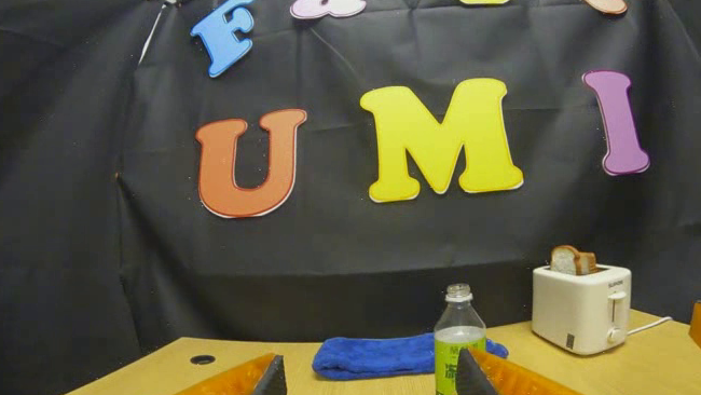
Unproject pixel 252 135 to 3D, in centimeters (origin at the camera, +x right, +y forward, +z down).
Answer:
(-25.5, 86.1, -18.5)

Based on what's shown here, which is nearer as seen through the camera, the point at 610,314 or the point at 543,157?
the point at 610,314

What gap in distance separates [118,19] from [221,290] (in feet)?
3.639

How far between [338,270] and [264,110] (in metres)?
0.504

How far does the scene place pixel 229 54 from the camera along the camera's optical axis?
93.1 centimetres

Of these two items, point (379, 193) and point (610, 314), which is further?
point (379, 193)

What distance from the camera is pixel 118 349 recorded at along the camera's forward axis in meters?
0.707

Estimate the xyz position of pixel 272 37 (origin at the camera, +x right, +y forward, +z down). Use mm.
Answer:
(-239, 919, -549)

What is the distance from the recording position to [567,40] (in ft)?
2.155

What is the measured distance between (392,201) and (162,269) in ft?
2.109

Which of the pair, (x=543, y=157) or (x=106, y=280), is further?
(x=106, y=280)

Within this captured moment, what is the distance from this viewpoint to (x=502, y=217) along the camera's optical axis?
667 millimetres

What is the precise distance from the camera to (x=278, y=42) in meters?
0.911

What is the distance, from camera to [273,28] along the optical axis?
0.916 m

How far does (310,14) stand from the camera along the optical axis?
35.22 inches

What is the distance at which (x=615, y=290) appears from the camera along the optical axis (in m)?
0.395

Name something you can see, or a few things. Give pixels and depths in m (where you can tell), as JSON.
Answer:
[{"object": "white toaster", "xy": [581, 308], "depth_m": 0.415}, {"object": "water bottle", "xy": [451, 348]}, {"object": "blue cloth", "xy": [376, 355], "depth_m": 0.549}]

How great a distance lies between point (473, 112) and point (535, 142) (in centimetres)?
15.6
